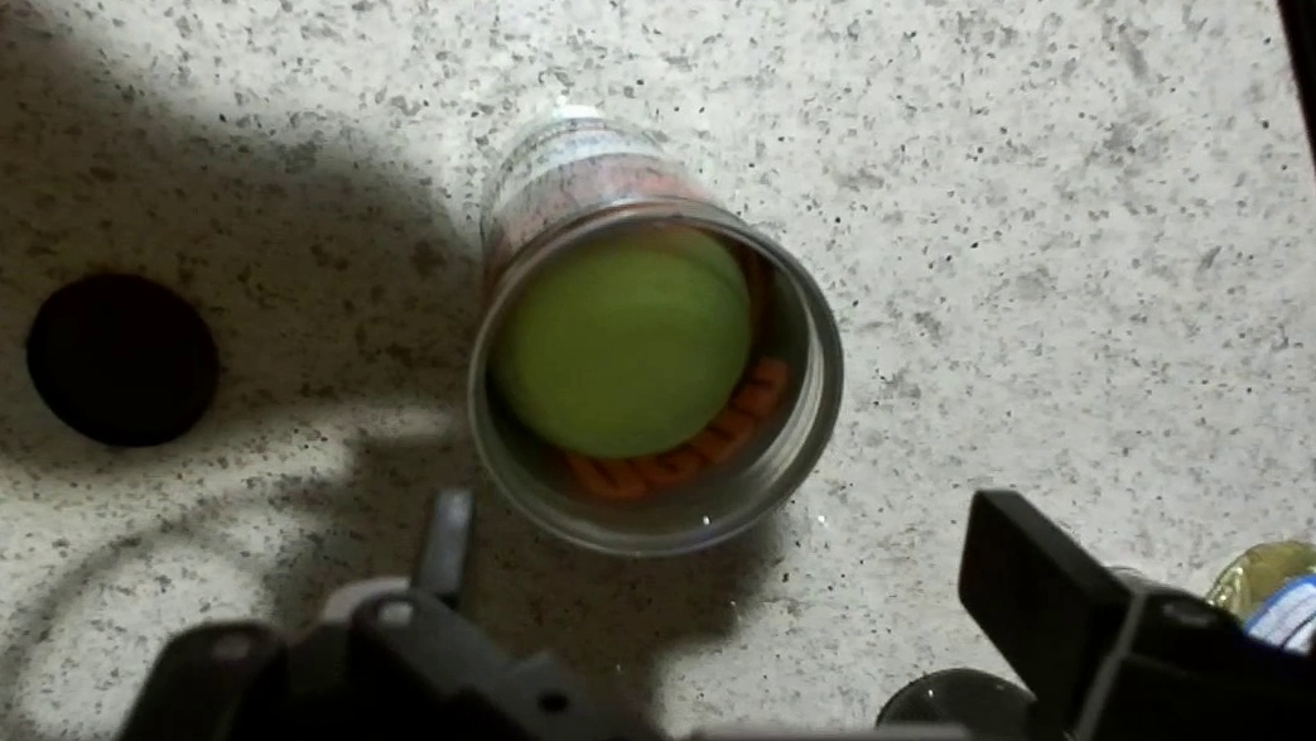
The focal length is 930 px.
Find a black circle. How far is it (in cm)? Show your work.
Location: (124, 361)
Endpoints: (73, 430), (171, 290)
Size in the image = sqrt((171 - 73)^2 + (430 - 290)^2) = 171 px
Real size ≈ 7.7 cm
Distance = focal length * real size / size in the image = 930 * 7.7 / 171 = 41.9 cm
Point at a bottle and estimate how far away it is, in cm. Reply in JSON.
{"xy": [1301, 610], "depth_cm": 45.2}
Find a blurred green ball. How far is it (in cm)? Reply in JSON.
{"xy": [625, 342], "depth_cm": 20.0}
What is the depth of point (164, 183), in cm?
37.8
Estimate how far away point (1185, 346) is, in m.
0.435
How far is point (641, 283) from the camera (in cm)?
19.5
